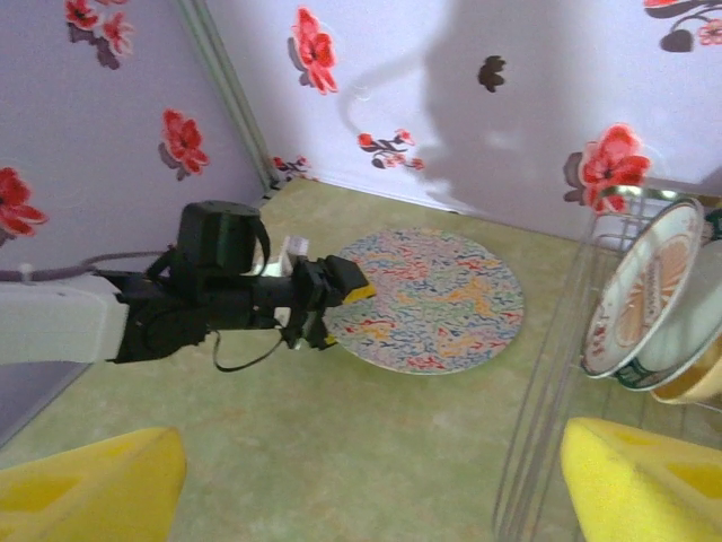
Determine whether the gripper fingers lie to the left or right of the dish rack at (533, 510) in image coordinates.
left

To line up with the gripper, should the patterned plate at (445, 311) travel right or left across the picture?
left

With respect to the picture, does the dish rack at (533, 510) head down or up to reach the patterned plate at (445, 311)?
up

